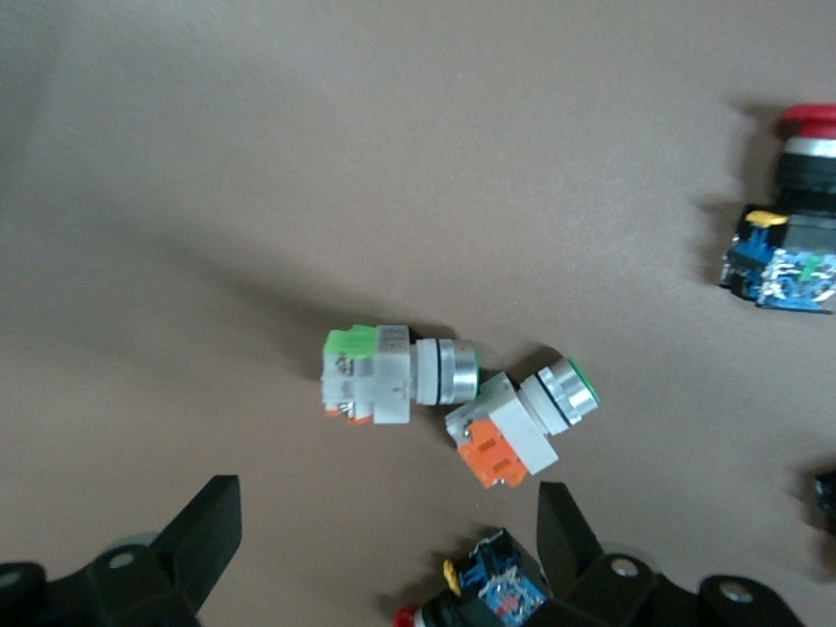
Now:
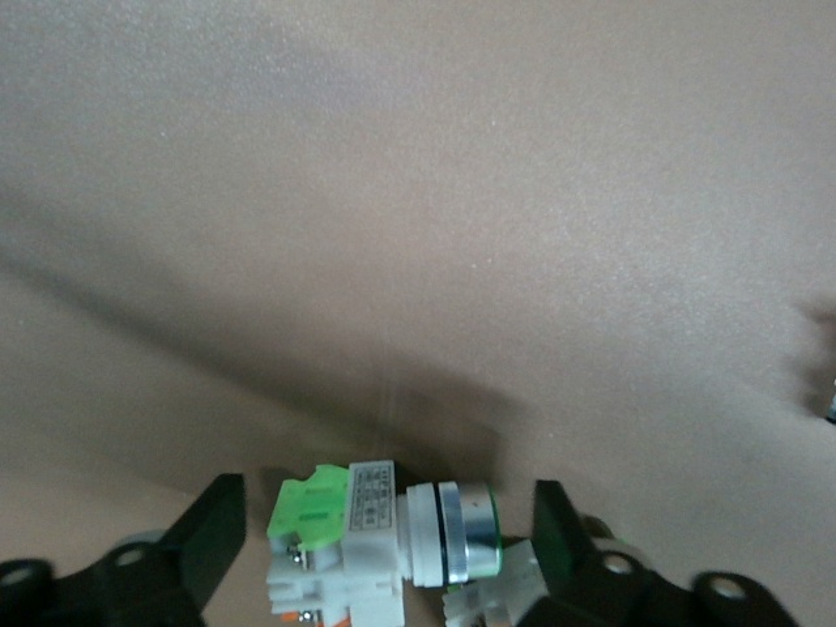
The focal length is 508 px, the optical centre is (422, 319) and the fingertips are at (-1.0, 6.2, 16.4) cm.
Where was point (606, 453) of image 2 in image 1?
[554, 316]
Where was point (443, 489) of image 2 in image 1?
[442, 342]
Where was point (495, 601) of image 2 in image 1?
[479, 408]
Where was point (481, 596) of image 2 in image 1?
[470, 408]
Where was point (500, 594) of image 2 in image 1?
[482, 403]
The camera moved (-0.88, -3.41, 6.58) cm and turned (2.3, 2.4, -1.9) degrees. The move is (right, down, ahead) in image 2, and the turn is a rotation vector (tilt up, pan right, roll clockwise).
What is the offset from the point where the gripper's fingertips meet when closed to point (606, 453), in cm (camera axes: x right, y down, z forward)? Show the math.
In image 1: (554, 316)
Lens distortion: small
With the camera's turn undone = (554, 316) rotated by (-2.3, -2.4, 1.9) degrees = (531, 340)
Shift in y = 340 - 453 = -113 px
Pixels from centre = 340 - 319 = 21 px
Depth = (focal length * move down - pixels from centre * move ahead) / shift = (508 * (-3.41) - 21 * 6.58) / (-113) = (-1732.28 - 138.18) / (-113) = -1870.46 / (-113) = 16.6 cm
Right of the camera = (x - centre x) * depth / focal length = (606 - 422) * 16.6 / 508 = 6.0 cm
Down from the camera = (y - centre y) * depth / focal length = (453 - 319) * 16.6 / 508 = 4.4 cm
From the fingertips = (right, down, depth) - fingertips = (6.0, 4.4, 16.6) - (-1.0, 6.2, 16.4) = (7.0, -1.8, 0.2) cm
Would closing now pinch that exact spot? no
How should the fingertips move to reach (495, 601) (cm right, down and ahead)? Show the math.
In image 1: (479, 408)
Lens distortion: small
With the camera's turn undone = (479, 408) rotated by (-2.3, -2.4, 1.9) degrees = (455, 430)
Shift in y = 430 - 601 = -171 px
Pixels from centre = 430 - 319 = 111 px
Depth = (focal length * move down - pixels from centre * move ahead) / shift = (508 * (-3.41) - 111 * 6.58) / (-171) = (-1732.28 - 730.38) / (-171) = -2462.66 / (-171) = 14.4 cm
Right of the camera = (x - centre x) * depth / focal length = (495 - 422) * 14.4 / 508 = 2.1 cm
Down from the camera = (y - centre y) * depth / focal length = (601 - 319) * 14.4 / 508 = 8.0 cm
From the fingertips = (right, down, depth) - fingertips = (2.1, 8.0, 14.4) - (-1.0, 6.2, 16.4) = (3.1, 1.8, -2.0) cm
Would closing now pinch that exact spot? maybe
